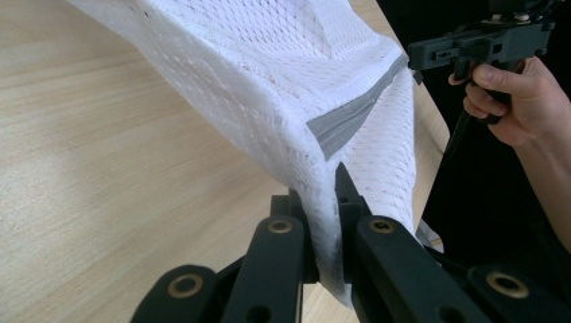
whats closer to the camera the spot at pixel [247, 32] or the spot at pixel [492, 102]
the spot at pixel [247, 32]
whats closer to the camera the spot at pixel [41, 238] or the spot at pixel [540, 104]
the spot at pixel [41, 238]
whats closer to the camera the spot at pixel [41, 82] or the spot at pixel [267, 260]
the spot at pixel [267, 260]
i need the depth for the spot at pixel [100, 73]
13.7 centimetres
how far between the spot at pixel [492, 102] and the spot at pixel [247, 32]
27.5 centimetres
